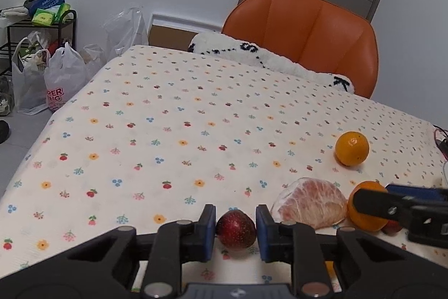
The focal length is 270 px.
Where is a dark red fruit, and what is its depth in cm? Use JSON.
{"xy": [236, 229], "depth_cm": 14.5}
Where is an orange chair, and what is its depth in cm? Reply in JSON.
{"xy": [306, 35], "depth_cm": 76.7}
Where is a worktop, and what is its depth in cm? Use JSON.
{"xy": [167, 129], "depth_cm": 24.8}
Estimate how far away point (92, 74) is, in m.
1.285
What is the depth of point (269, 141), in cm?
28.1
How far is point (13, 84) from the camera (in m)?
1.094
